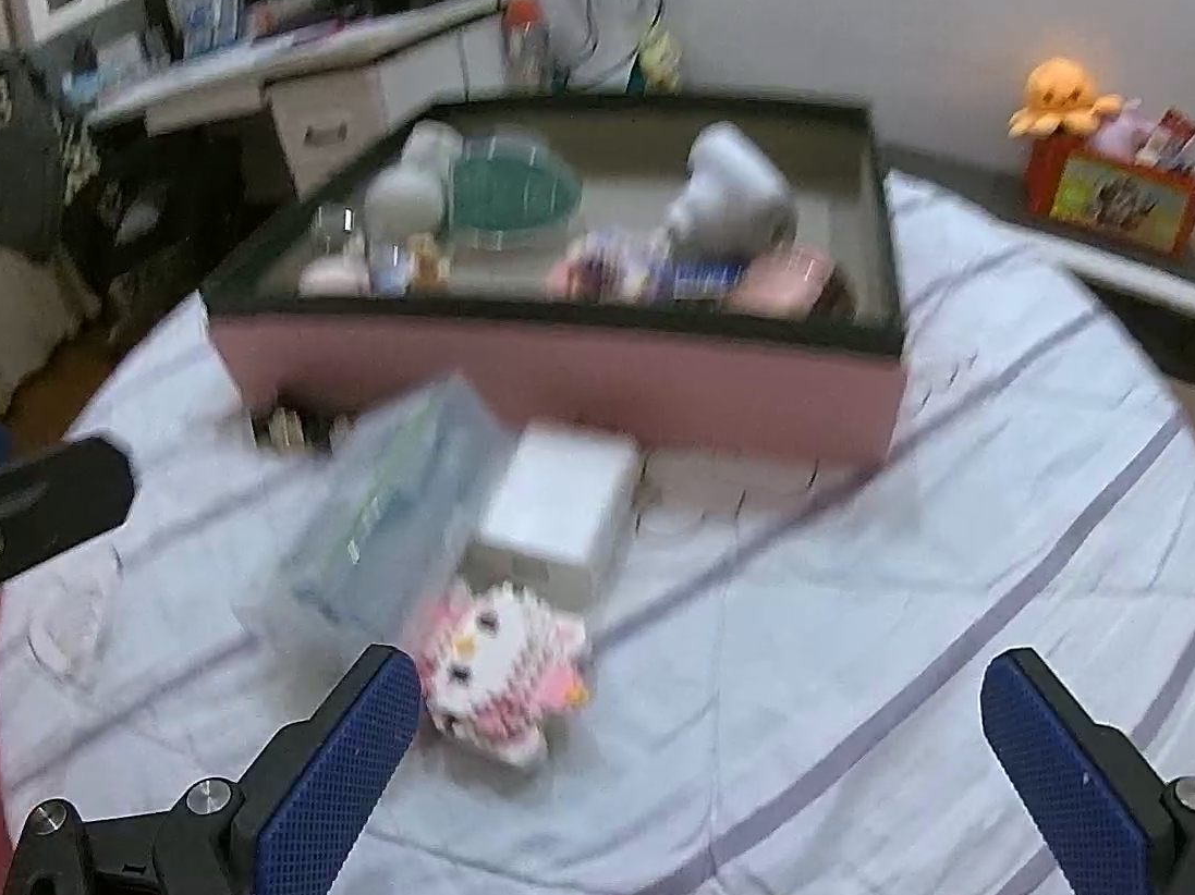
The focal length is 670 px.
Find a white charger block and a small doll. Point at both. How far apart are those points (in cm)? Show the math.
White charger block: at (555, 522), depth ≈ 18.9 cm
Small doll: at (500, 663), depth ≈ 15.3 cm
Gap across the image ≈ 3.2 cm
Depth gap = 18.9 - 15.3 = 3.6 cm
Distance = √(gap across the image² + depth gap²) = √(3.2² + 3.6²) = 4.8 cm
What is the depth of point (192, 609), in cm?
18.1
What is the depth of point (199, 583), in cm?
18.8
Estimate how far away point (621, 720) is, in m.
0.165
